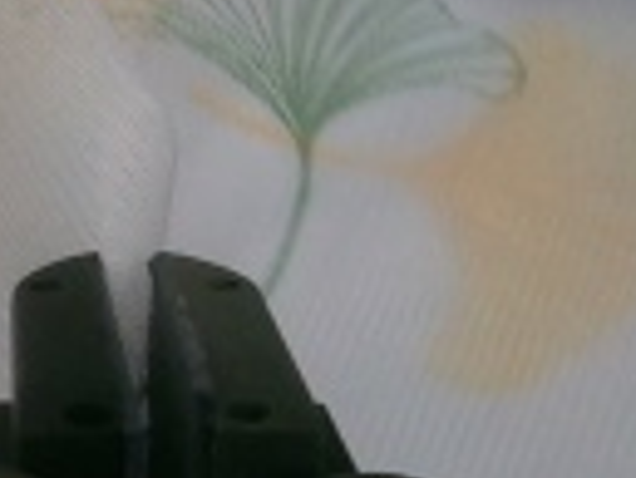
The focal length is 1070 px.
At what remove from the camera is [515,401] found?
0.417 ft

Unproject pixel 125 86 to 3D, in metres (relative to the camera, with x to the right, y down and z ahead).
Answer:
(-0.023, -0.018, 0.127)

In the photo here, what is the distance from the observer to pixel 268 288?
12.7 centimetres

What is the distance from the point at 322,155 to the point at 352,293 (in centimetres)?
1.9

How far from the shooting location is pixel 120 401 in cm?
8.4

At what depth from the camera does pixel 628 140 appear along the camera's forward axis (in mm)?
150

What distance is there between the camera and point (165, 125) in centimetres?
12.7

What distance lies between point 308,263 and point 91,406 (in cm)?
5.1

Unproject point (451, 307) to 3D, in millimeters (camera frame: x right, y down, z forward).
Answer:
(15, 8, 131)

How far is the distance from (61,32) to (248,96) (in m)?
0.03

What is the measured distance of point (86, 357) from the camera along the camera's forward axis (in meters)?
0.09

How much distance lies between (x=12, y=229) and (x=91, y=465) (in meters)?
0.04

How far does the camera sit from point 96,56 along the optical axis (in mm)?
132

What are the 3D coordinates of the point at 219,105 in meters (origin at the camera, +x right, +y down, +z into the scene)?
(-0.013, -0.017, 0.138)

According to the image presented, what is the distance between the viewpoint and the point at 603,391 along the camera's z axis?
0.13 m

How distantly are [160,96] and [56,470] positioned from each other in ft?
0.22

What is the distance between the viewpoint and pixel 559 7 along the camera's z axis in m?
0.16
